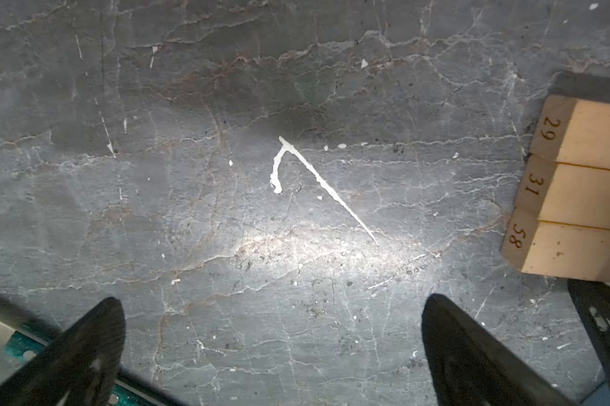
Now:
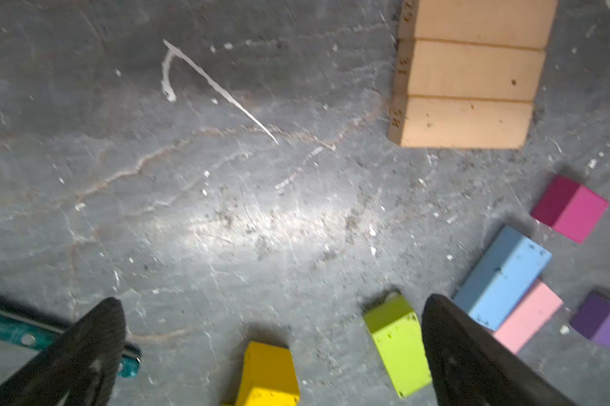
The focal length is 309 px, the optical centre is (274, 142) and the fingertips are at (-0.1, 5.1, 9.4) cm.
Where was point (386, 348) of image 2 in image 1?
out of view
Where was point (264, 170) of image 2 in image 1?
[359, 269]
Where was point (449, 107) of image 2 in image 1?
[586, 237]
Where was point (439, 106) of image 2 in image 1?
[575, 235]
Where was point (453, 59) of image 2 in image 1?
[600, 187]
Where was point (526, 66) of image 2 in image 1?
out of view
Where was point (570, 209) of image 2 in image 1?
out of view
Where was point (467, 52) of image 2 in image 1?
out of view
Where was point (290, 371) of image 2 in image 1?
out of view
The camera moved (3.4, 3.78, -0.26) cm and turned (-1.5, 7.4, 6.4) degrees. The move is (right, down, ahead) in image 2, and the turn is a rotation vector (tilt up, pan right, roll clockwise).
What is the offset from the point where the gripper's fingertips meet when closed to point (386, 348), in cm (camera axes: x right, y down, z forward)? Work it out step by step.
Same point in image 1: out of view, so can't triangulate
Depth by eye: about 19.0 cm
Right of the camera: about 6.9 cm
Down from the camera: about 11.9 cm
From the fingertips = (right, down, depth) - fingertips = (6.9, 11.9, 19.0) - (-0.1, 5.1, 9.4) = (7.0, 6.8, 9.6) cm
Would closing now pinch that exact spot? no
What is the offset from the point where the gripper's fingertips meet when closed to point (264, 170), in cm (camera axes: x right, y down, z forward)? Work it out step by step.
Same point in image 1: (359, 269)
Lens distortion: small
Without the rotation = (359, 269) rotated by (1.5, -7.4, -6.4) degrees = (329, 248)
Disparity in y = 248 - 170 = 78 px
Pixels from centre = 248 - 142 = 106 px
Depth = (focal length * move down - pixels from centre * move ahead) / disparity = (309 * 3.78 - 106 * (-0.26)) / 78 = (1168.02 - (-27.56)) / 78 = 1195.58 / 78 = 15.3 cm
Right of the camera = (x - centre x) * depth / focal length = (264 - 274) * 15.3 / 309 = -0.5 cm
Down from the camera = (y - centre y) * depth / focal length = (170 - 142) * 15.3 / 309 = 1.4 cm
From the fingertips = (right, down, depth) - fingertips = (-0.5, 1.4, 15.3) - (-0.1, 5.1, 9.4) = (-0.4, -3.7, 5.9) cm
Would closing now pinch that exact spot? no
